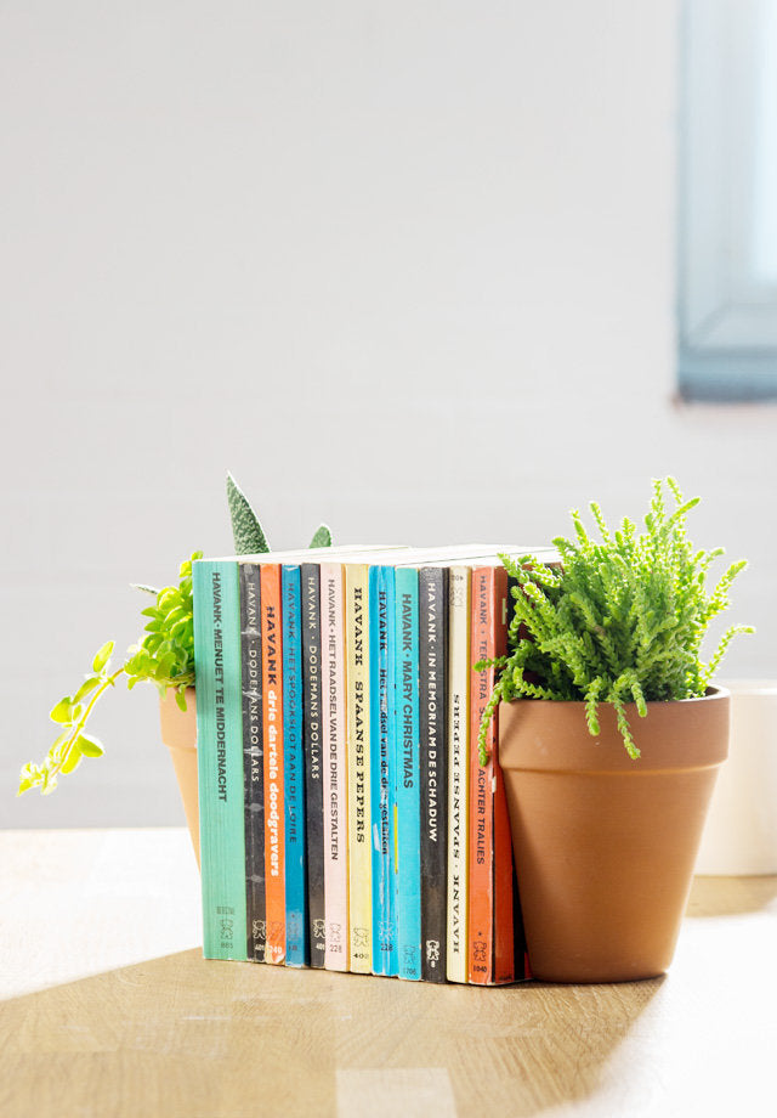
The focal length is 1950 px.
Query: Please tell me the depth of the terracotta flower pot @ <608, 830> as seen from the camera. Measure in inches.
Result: Around 32.3 inches
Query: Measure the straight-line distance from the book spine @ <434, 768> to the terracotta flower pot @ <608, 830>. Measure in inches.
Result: Around 3.2 inches
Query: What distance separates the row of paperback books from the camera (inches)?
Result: Around 33.9 inches
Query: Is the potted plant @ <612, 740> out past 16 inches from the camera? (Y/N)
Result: Y
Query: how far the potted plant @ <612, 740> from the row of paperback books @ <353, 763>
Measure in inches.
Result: Around 4.7 inches
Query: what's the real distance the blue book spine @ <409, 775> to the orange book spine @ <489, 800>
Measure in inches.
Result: Around 1.5 inches
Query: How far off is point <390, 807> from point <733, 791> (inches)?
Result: Around 8.1 inches
